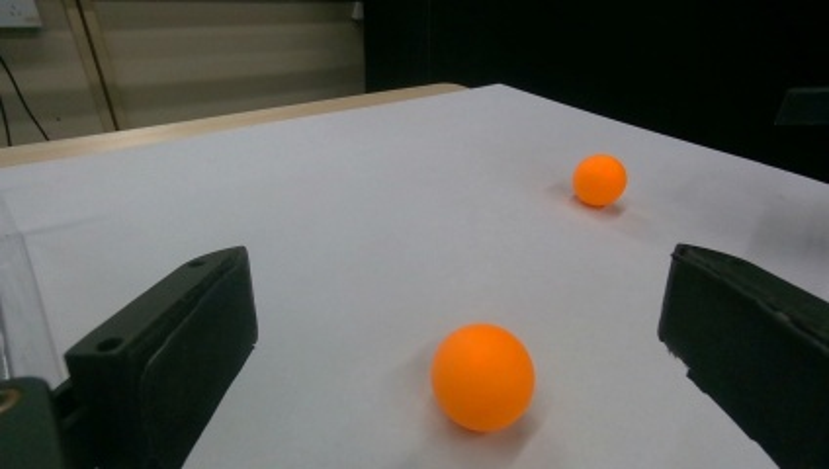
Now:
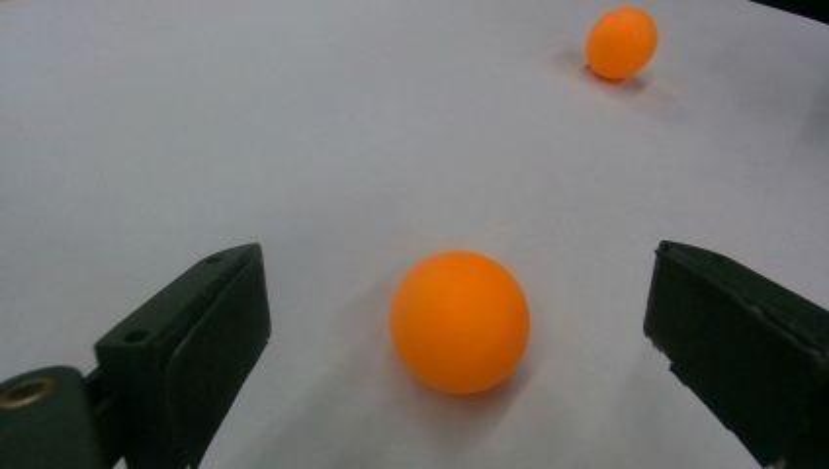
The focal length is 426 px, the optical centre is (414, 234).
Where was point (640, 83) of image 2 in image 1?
[618, 209]
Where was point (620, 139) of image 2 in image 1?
[604, 251]
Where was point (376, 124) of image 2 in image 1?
[410, 236]
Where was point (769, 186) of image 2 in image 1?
hidden
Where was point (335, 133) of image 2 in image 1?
[379, 243]
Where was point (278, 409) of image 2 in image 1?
[345, 442]
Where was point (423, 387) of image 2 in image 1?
[455, 432]
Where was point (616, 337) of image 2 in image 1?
[606, 400]
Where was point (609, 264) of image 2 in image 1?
[598, 346]
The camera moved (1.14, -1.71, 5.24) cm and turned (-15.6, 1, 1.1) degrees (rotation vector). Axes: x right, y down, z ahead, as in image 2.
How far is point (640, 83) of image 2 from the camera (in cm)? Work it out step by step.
In image 1: (618, 209)
Lens distortion: small
Without the rotation = (618, 209) rotated by (15.6, -1, -1.1) degrees = (618, 84)
Parallax in x = 618 - 640 = -22 px
Pixels from centre = 618 - 414 = 204 px
Depth = (focal length × move right - pixels from centre × move ahead) / parallax = (426 × 1.14 - 204 × 5.24) / (-22) = (485.64 - 1068.96) / (-22) = -583.32 / (-22) = 26.5 cm
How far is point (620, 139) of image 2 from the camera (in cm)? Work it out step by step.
In image 1: (604, 251)
Lens distortion: small
Without the rotation = (604, 251) rotated by (15.6, -1, -1.1) degrees = (599, 130)
Parallax in x = 599 - 620 = -21 px
Pixels from centre = 599 - 414 = 185 px
Depth = (focal length × move right - pixels from centre × move ahead) / parallax = (426 × 1.14 - 185 × 5.24) / (-21) = (485.64 - 969.4) / (-21) = -483.76 / (-21) = 23.0 cm
